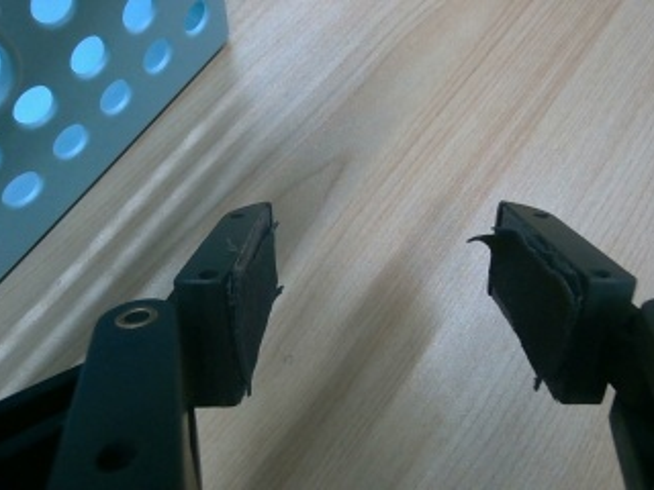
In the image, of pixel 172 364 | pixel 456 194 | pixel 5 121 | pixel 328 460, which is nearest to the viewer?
pixel 172 364

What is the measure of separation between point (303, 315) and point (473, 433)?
0.186 feet

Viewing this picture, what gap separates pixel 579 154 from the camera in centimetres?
14.2

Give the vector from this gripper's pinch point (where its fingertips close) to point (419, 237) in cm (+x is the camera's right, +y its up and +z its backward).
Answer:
(1.6, -0.2, -2.4)

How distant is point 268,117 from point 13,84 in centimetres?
6.7

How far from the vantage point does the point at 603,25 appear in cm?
15.5

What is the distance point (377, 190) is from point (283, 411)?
6.8 centimetres

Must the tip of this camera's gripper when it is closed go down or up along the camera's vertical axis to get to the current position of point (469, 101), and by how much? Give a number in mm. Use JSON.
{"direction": "up", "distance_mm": 43}

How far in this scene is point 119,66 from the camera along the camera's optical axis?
0.106 metres

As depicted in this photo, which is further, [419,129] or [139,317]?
[419,129]

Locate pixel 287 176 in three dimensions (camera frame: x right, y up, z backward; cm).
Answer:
(-1.2, 2.0, -13.3)

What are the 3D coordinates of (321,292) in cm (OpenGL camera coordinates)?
(-0.1, -1.4, -12.6)

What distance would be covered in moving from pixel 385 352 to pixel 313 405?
0.024 meters

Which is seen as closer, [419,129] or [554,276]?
[554,276]

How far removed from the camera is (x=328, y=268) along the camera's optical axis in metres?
0.128

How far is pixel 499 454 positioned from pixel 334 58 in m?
0.129

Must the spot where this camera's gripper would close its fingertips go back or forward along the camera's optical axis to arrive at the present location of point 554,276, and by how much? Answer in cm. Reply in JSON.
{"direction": "back", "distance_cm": 3.1}

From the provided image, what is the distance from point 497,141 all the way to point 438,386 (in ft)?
0.261

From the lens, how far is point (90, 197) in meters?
0.128

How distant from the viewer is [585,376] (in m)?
0.075

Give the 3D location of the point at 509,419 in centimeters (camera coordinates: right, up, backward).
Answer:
(5.1, -4.9, -12.0)

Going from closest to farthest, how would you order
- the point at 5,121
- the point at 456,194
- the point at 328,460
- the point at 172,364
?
1. the point at 172,364
2. the point at 5,121
3. the point at 328,460
4. the point at 456,194

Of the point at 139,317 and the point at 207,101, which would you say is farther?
the point at 207,101

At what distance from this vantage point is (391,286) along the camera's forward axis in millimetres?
127

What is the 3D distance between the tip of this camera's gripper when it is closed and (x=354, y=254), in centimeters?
2.3

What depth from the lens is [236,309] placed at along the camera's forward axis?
0.250ft

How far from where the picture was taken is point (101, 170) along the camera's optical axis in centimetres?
12.7
